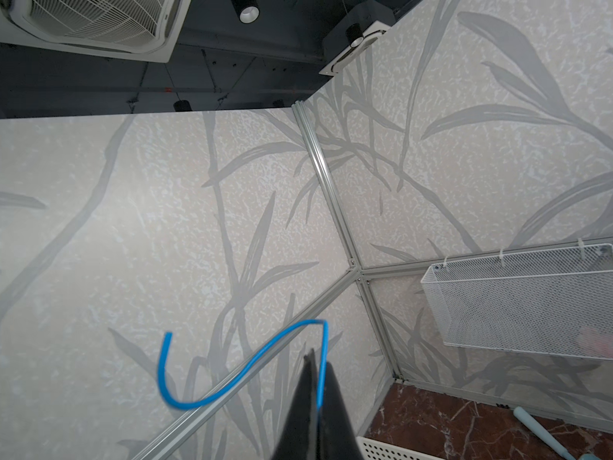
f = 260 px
What's the distance from my viewpoint to the spot at pixel <38, 326> in centimetres? Just the number. 41.0
What's the distance from my viewpoint to the spot at pixel <374, 432> in centimetres? Just the number. 74.0
What's the distance from my viewpoint to the spot at pixel <240, 170> in centimetres? Just the number. 68.4
